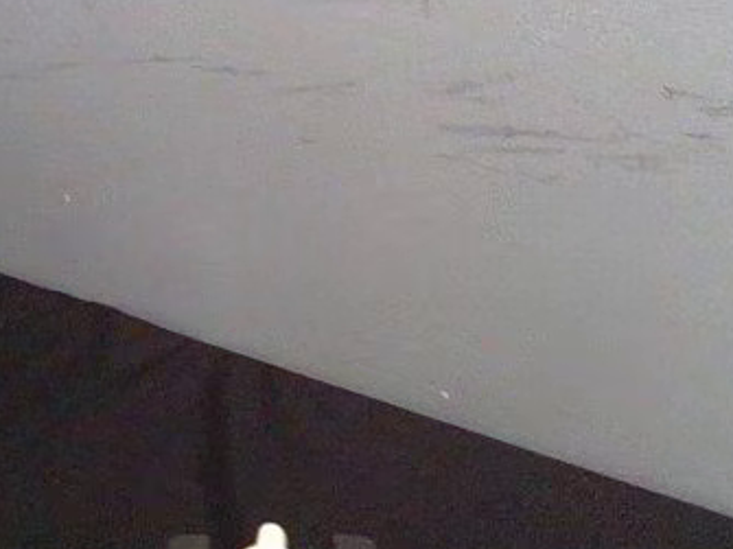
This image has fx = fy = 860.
Q1. Pixel (25, 272) further away than pixel (572, 504)?
A. No
B. Yes
A1. B

Q2. Guess how far pixel (160, 40) is from the lens.
A. 164 centimeters
B. 48 centimeters
C. 89 centimeters
A2. B

Q3. From where this photo was taken, how far away is pixel (33, 228)?
A. 39 centimeters
B. 61 centimeters
C. 25 centimeters
A3. B

Q4. What's the length of the vector from pixel (572, 504) to pixel (659, 396)?
A. 4 centimeters
B. 6 centimeters
A4. B

Q5. Check: pixel (541, 469) nearer than 90 centimeters to camera?
A. No
B. Yes
A5. B

Q6. From the camera, how far is pixel (659, 396)?
A. 21 centimeters
B. 41 centimeters
A6. B

Q7. Tell me if pixel (370, 108) is nearer to the camera than 20 centimeters.
A. Yes
B. No
A7. B

Q8. Now find how far pixel (370, 108) is from pixel (33, 228).
A. 10 centimeters
B. 17 centimeters
C. 31 centimeters
D. 6 centimeters
A8. C

